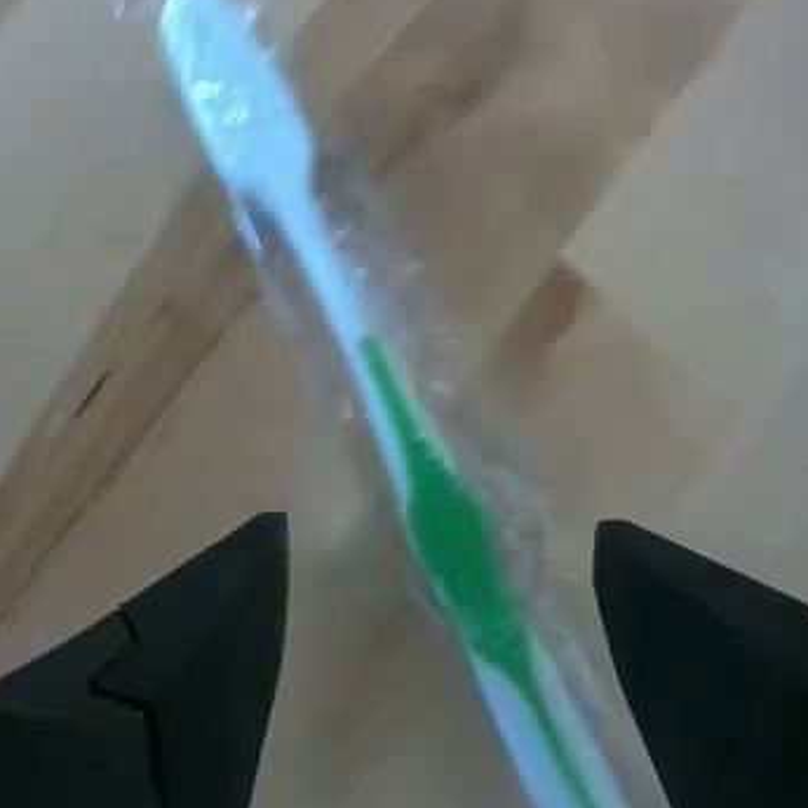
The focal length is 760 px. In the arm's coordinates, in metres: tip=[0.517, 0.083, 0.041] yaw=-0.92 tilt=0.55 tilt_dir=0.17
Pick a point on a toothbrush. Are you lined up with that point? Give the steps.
Toothbrush: pixel (245, 113)
Spot straight below the gripper: (429, 546)
Error right in the picture ≈ -0.029 m
Error up in the picture ≈ 0.065 m
Picture right, in the arm's axes = (cos(yaw), sin(yaw)) = (cos(-0.92), sin(-0.92)) = (0.606, -0.796)
Picture up, in the arm's axes = (-sin(yaw), cos(yaw)) = (0.796, 0.606)
Move = error right * picture right + error up * picture up = -0.029 * (0.606, -0.796) + 0.065 * (0.796, 0.606) = (0.034, 0.062) m
New position = tip + move = (0.517, 0.083) + (0.034, 0.062) = (0.551, 0.145) m
Distance to move = sqrt(0.034^2 + 0.062^2) = 0.071 m
Lined up (within 0.02 m)? 0.071 >= 0.02, so no
